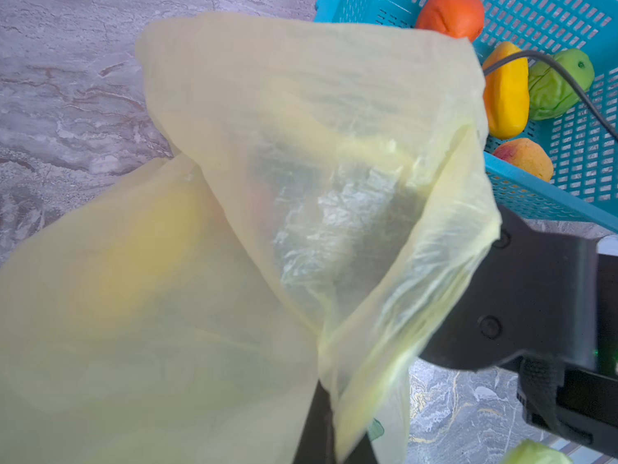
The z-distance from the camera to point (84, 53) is 12 inches.
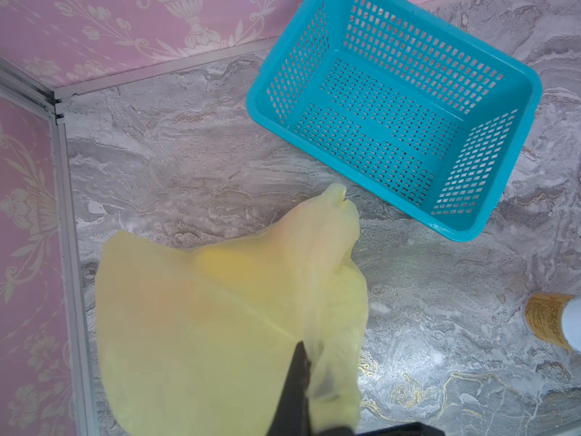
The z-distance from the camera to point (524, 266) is 15 inches.
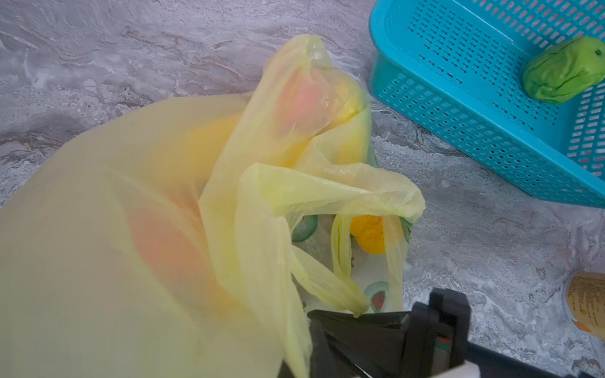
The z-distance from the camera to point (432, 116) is 11 inches.
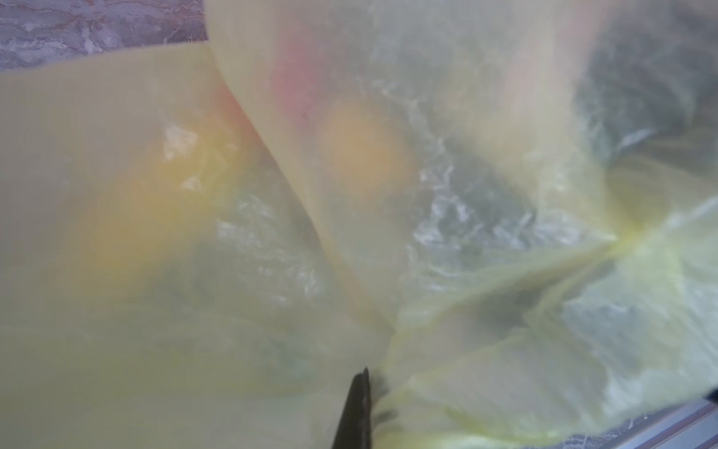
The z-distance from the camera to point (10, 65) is 8 inches.
